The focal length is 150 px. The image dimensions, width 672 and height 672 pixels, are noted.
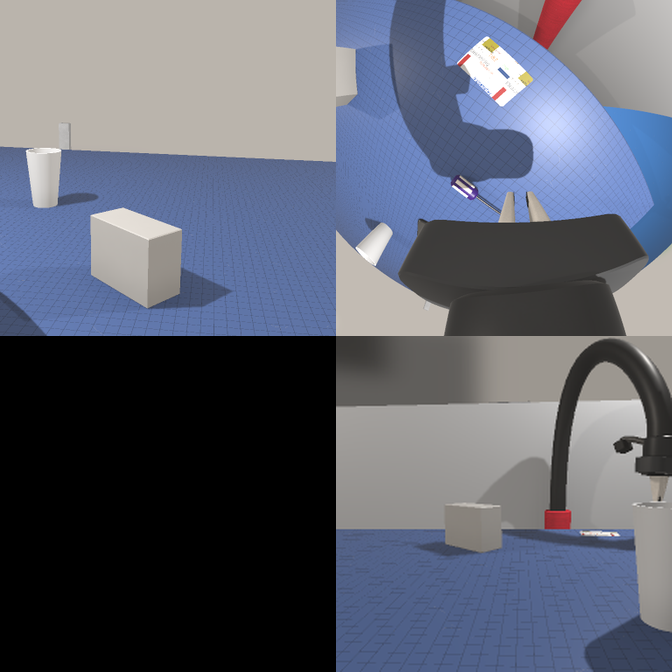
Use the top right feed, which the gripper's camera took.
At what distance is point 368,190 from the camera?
251mm

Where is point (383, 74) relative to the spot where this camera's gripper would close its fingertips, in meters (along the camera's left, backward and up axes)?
(0.213, -0.022, 0.178)

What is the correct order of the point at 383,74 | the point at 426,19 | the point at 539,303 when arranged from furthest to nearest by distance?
the point at 383,74 → the point at 426,19 → the point at 539,303

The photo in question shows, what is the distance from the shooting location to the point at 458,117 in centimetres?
18.2

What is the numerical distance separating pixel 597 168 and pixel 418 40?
0.333 meters

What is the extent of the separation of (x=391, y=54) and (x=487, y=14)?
0.160 metres

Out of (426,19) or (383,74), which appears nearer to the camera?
(426,19)

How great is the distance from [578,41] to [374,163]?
750mm

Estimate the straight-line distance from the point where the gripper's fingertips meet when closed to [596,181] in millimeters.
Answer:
155

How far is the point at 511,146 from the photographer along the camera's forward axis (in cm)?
19.4

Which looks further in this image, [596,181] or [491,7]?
[491,7]

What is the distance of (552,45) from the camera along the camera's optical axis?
0.538m

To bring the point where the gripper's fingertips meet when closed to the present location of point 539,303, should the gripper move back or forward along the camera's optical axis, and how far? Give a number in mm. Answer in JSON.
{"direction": "back", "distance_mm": 105}

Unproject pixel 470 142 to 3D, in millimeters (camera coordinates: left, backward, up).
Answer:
(45, -195, 34)

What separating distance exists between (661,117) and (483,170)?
1.449 meters

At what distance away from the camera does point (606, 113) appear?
16.5 centimetres

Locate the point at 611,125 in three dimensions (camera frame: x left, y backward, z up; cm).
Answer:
(-15.5, -17.1, 6.1)

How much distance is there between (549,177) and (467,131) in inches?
5.19

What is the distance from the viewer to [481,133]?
19.0cm

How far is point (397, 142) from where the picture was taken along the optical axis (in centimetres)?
20.0

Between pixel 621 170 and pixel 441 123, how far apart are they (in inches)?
11.44

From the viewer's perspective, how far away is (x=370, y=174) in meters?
0.231

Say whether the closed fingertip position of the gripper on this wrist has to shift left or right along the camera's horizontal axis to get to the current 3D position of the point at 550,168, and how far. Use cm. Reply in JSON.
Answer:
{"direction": "right", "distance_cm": 5.1}

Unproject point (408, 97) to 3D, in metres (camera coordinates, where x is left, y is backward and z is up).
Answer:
(0.141, -0.171, 0.103)

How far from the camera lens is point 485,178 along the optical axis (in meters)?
0.216

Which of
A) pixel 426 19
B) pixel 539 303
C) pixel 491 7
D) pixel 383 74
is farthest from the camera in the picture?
pixel 491 7

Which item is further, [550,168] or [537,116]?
[550,168]
